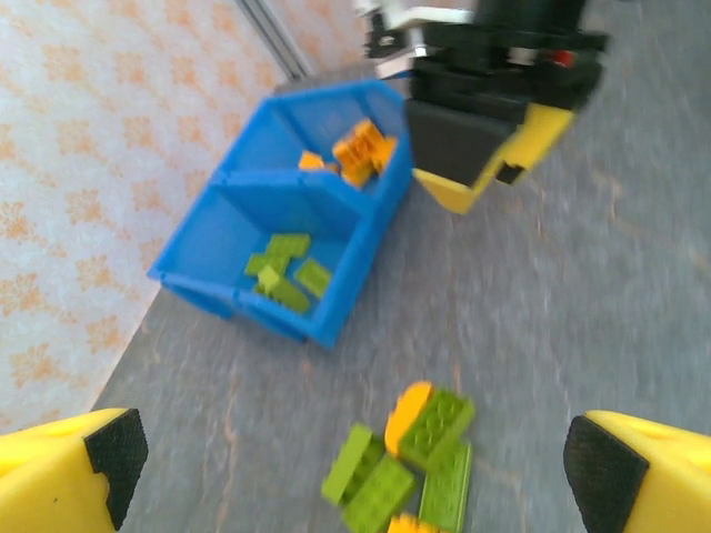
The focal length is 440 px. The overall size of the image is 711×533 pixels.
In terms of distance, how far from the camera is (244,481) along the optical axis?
0.439 m

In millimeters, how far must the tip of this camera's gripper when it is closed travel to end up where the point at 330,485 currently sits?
308

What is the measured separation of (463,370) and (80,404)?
548mm

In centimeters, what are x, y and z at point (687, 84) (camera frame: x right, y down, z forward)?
(34.2, -18.5, 43.9)

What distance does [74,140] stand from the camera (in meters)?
0.603

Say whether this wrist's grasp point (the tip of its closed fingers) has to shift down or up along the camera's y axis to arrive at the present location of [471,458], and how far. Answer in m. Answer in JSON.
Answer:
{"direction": "down", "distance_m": 0.119}

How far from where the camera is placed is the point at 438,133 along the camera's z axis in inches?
8.77

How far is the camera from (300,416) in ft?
1.472

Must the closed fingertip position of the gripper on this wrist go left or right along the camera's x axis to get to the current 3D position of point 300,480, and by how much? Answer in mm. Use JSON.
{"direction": "left", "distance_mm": 48}

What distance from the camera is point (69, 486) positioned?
2.75 inches

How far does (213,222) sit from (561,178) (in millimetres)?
421

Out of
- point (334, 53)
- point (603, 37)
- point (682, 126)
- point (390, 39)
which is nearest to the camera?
point (603, 37)

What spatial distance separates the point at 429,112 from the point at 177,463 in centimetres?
46.9

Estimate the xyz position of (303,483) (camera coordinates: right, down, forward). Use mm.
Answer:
(-43, 203, 407)

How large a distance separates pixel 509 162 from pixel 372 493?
277 millimetres

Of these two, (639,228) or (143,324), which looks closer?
(639,228)

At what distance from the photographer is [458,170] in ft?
0.738

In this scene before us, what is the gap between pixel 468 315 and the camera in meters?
0.420

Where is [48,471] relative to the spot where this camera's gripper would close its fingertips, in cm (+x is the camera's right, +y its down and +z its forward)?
(-4.7, -0.4, -2.8)

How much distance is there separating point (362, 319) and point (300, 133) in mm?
324

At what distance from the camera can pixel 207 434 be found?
49.5 centimetres

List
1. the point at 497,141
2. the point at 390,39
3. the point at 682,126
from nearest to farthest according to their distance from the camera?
the point at 497,141
the point at 390,39
the point at 682,126

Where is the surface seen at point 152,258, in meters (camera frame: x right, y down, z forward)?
(-0.317, -0.015, 0.700)

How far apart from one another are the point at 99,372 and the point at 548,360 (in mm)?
607

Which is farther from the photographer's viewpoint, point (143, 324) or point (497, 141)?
point (143, 324)

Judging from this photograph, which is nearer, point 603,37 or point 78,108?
point 603,37

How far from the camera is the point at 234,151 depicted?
1.953ft
